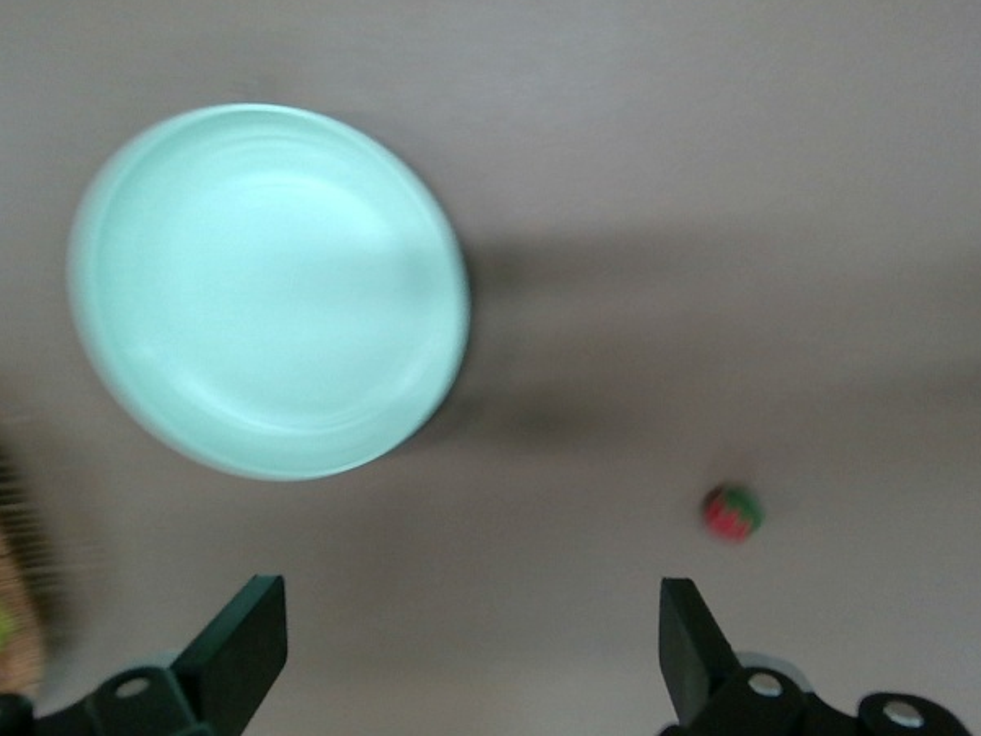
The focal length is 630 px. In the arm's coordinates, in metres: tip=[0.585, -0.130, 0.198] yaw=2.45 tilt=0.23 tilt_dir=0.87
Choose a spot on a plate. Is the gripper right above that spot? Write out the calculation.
Plate: at (273, 288)
Where the gripper would land: (496, 346)
Error right in the image: about -0.121 m
Error up in the image: about 0.038 m
Image right, in the arm's axes = (cos(yaw), sin(yaw)) = (cos(2.45), sin(2.45)) = (-0.770, 0.638)
Image up, in the arm's axes = (-sin(yaw), cos(yaw)) = (-0.638, -0.770)
Move = error right * image right + error up * image up = -0.121 * (-0.770, 0.638) + 0.038 * (-0.638, -0.770) = (0.069, -0.106) m
Target = tip + move = (0.585, -0.130) + (0.069, -0.106) = (0.654, -0.236) m
Distance to move = sqrt(0.069^2 + (-0.106)^2) = 0.126 m
Lined up (within 0.02 m)? 0.126 >= 0.02, so no
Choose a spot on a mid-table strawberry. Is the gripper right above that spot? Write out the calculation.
Mid-table strawberry: at (732, 513)
Where the gripper would land: (496, 346)
Error right in the image: about 0.138 m
Error up in the image: about -0.102 m
Image right, in the arm's axes = (cos(yaw), sin(yaw)) = (cos(2.45), sin(2.45)) = (-0.770, 0.638)
Image up, in the arm's axes = (-sin(yaw), cos(yaw)) = (-0.638, -0.770)
Move = error right * image right + error up * image up = 0.138 * (-0.770, 0.638) + (-0.102) * (-0.638, -0.770) = (-0.041, 0.167) m
Target = tip + move = (0.585, -0.130) + (-0.041, 0.167) = (0.544, 0.037) m
Distance to move = sqrt((-0.041)^2 + 0.167^2) = 0.172 m
Lined up (within 0.02 m)? 0.172 >= 0.02, so no
